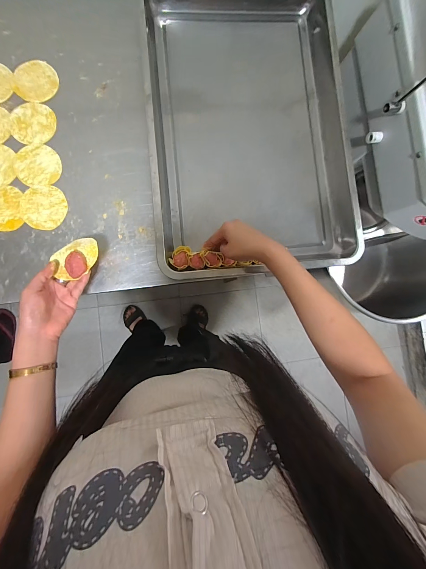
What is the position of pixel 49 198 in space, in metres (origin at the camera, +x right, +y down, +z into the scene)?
(-0.306, -0.163, 0.453)

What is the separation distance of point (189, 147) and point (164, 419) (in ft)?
1.582

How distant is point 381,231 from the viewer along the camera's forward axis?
1032mm

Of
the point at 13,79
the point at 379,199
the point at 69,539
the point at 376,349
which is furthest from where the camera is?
the point at 379,199

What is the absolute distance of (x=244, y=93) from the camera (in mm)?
514

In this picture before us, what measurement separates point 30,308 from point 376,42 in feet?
2.817

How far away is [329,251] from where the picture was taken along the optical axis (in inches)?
21.05

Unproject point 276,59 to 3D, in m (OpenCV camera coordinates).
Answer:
(0.136, -0.485, 0.526)

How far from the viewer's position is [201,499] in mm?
154

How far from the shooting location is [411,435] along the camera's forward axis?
25.9 centimetres

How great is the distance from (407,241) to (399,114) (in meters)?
0.595

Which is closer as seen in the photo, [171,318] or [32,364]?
[32,364]

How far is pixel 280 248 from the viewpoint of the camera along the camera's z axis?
37.0 cm

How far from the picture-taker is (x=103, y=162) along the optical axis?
1.544 ft

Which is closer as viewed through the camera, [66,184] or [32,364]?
[32,364]

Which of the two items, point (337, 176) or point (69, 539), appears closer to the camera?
point (69, 539)

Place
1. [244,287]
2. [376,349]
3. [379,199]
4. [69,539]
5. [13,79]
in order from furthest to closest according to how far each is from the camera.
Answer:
[244,287] > [379,199] > [13,79] > [376,349] > [69,539]

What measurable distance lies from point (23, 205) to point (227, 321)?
100.2 cm

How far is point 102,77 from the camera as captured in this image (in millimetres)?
469

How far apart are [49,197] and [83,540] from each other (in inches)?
19.40

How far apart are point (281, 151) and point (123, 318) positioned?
1.005 m

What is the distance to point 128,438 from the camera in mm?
184

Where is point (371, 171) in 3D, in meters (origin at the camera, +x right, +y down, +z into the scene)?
(0.386, -0.280, 0.629)
